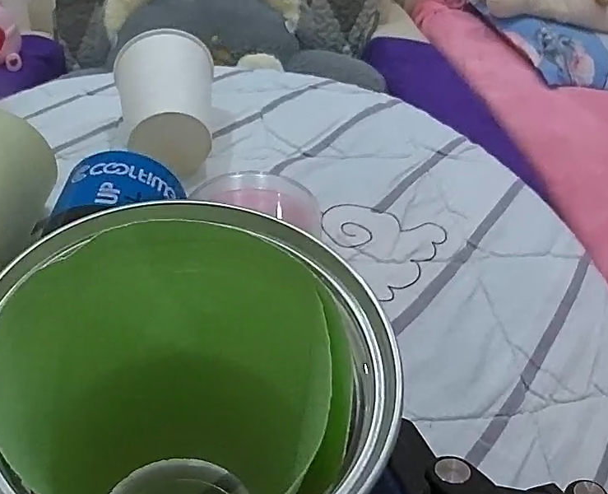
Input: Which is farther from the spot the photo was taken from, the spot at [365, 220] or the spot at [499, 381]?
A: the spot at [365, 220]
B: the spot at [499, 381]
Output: A
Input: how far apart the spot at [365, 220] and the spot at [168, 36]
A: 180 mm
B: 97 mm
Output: A
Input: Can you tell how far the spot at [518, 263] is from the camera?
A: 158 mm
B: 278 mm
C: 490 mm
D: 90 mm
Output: B
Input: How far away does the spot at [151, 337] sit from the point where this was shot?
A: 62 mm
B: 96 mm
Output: B
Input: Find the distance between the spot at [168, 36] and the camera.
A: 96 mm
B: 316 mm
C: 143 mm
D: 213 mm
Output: B
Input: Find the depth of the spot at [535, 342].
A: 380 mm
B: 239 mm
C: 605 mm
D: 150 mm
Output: B
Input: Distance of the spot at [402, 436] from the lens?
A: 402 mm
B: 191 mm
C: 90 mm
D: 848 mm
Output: C
